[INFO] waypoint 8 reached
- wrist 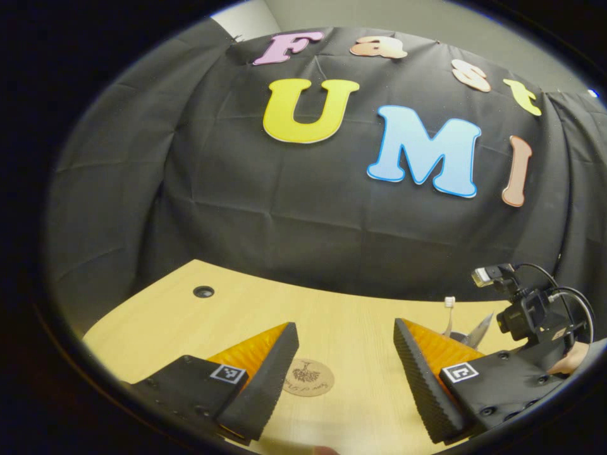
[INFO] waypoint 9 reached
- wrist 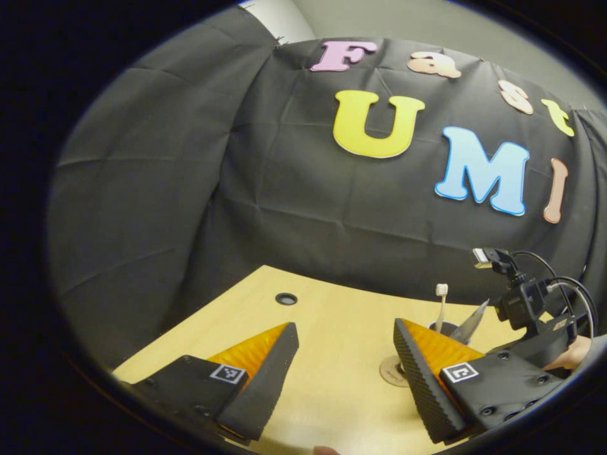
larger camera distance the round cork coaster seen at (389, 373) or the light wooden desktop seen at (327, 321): The light wooden desktop
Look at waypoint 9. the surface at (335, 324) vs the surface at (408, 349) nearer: The surface at (408, 349)
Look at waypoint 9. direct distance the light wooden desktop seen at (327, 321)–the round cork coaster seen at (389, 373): 22.4 cm
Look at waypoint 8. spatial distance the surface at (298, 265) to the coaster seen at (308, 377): 51.5 cm
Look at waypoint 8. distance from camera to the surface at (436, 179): 58.2 cm
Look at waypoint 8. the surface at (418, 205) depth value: 62.6 cm
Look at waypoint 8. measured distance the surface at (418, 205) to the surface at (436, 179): 12.9 cm
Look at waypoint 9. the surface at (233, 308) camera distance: 47.3 cm
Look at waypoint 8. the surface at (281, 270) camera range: 77.7 cm
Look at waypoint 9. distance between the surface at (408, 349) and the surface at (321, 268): 75.4 cm
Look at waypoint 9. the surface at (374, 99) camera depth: 66.2 cm
